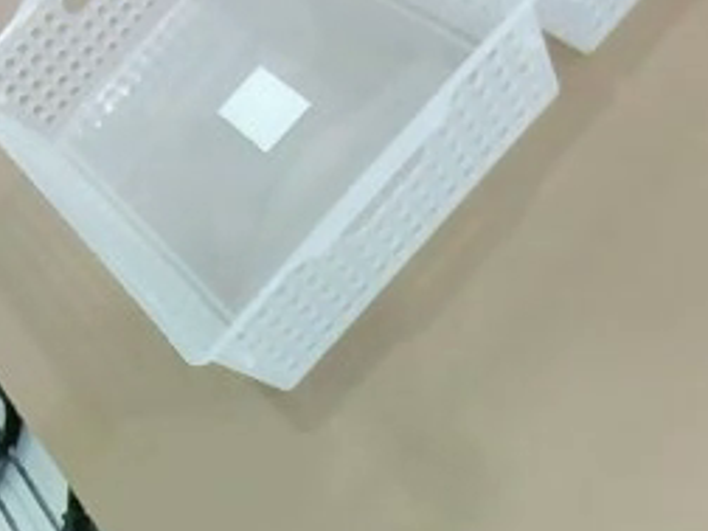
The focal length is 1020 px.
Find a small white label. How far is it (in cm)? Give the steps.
Pixel: (262, 108)
Endpoints: (242, 134), (285, 83)
Size in pixels = √((285 − 242)² + (134 − 83)²) = 67 px
Real size ≈ 3.7 cm
Depth = focal length × real size ÷ size in pixels = 1020 × 3.7 ÷ 67 = 56.3 cm
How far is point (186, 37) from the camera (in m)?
0.592
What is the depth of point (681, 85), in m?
0.418
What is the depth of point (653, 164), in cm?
41.4
